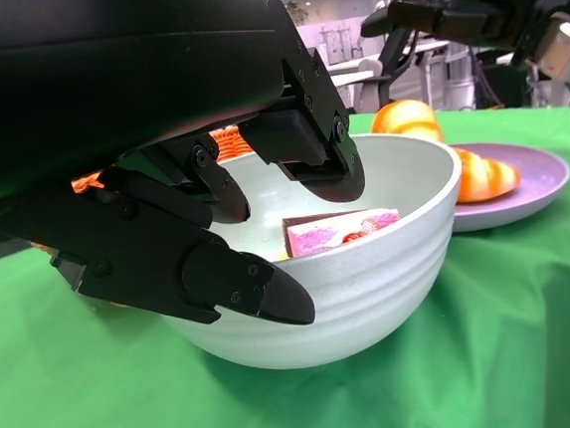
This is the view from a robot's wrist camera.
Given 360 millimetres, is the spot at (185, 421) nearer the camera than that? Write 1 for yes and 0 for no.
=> 1
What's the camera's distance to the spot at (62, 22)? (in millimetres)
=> 63
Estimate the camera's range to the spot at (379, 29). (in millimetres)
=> 389
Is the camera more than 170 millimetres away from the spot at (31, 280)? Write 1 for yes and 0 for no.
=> 1
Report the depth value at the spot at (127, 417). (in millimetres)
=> 220
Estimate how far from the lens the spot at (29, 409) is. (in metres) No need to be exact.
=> 0.24
